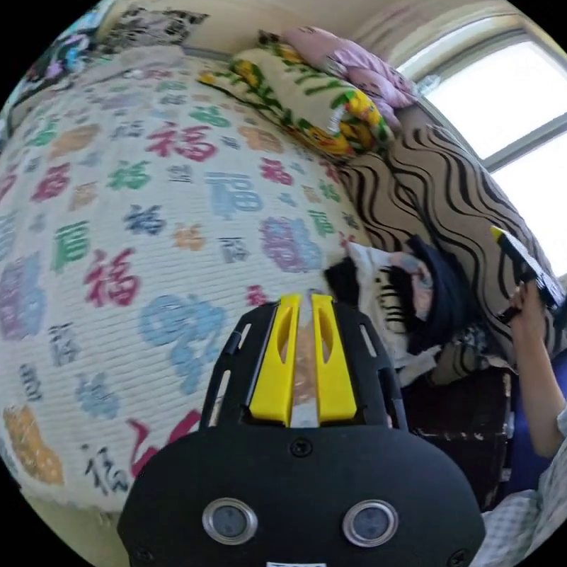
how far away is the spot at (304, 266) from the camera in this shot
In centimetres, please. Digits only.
48.1
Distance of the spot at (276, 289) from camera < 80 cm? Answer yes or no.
yes
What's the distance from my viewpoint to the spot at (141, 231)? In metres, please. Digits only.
0.316
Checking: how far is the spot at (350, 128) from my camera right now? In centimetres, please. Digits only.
66.0
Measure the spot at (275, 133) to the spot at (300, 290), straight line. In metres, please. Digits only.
0.652
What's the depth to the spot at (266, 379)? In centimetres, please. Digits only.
7.1
